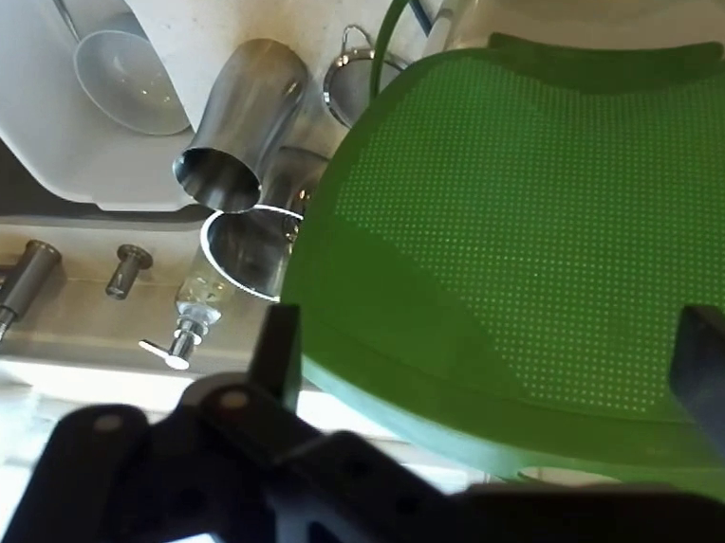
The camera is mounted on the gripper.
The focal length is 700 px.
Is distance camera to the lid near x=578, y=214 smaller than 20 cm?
No
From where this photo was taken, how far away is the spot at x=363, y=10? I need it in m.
0.617 m
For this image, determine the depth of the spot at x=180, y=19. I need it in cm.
66.3 cm
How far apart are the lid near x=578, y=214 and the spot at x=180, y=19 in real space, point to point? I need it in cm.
50.4 cm
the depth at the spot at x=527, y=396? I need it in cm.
26.8 cm
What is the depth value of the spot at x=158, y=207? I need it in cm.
93.9 cm
